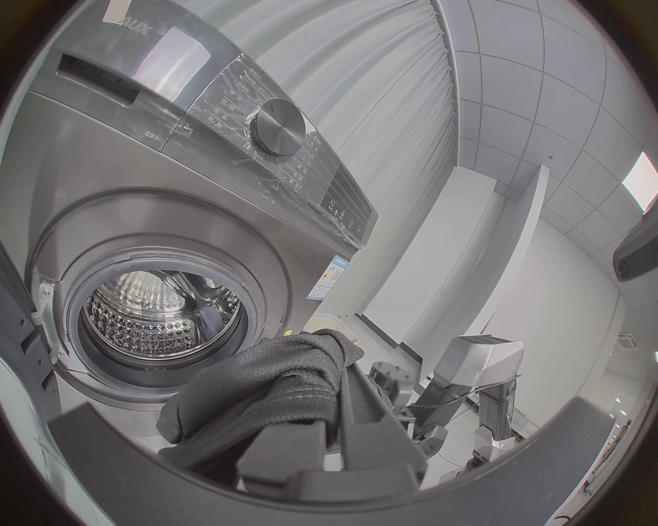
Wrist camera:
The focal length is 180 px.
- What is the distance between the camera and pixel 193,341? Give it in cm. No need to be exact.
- 44 centimeters.
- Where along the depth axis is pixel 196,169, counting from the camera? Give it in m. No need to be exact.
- 0.13 meters.
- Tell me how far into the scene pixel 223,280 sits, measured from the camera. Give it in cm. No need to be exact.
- 22 centimeters.
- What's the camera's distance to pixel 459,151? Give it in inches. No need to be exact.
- 80 inches.
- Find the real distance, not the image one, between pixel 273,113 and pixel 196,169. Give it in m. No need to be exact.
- 0.09 meters.
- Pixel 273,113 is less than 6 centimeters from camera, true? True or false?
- False.
